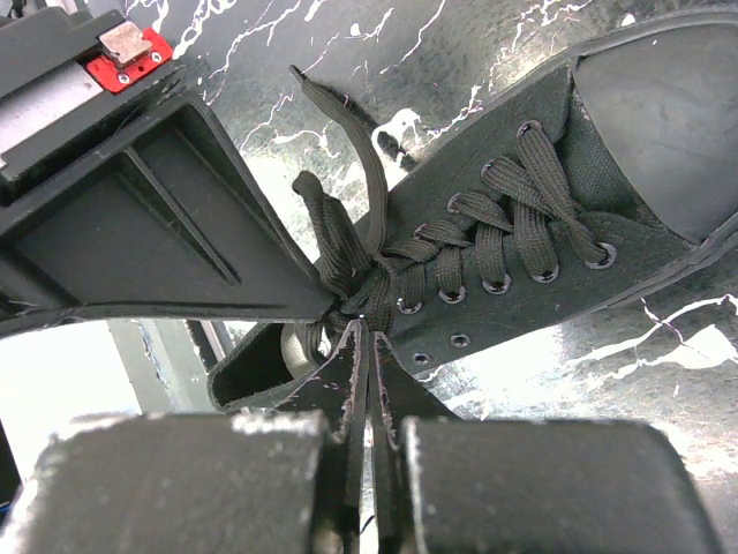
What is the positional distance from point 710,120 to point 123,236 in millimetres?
157

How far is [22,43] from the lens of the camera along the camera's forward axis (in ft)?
0.292

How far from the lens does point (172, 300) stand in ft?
0.404

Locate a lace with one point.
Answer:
[374, 174]

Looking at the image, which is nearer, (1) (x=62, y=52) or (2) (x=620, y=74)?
(1) (x=62, y=52)

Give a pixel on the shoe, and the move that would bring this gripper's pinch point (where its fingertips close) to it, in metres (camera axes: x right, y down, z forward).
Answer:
[554,231], offset (0.058, -0.035, -0.010)

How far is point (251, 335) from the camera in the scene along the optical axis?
22.6 centimetres

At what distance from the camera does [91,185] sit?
0.109 m

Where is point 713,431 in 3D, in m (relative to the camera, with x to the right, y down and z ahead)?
(0.126, 0.055, 0.165)

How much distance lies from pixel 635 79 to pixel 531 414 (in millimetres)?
141

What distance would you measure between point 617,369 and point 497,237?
8.3 cm

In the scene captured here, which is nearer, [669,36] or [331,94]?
[669,36]

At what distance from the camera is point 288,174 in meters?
0.269

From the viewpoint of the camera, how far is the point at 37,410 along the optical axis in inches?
23.20

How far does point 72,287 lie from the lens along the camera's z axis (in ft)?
0.350

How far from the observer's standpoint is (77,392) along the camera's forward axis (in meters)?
0.499

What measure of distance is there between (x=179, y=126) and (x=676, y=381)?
0.628 feet

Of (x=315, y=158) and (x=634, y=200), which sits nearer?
(x=634, y=200)

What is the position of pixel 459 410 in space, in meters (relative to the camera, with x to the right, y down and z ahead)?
(0.016, 0.023, 0.082)
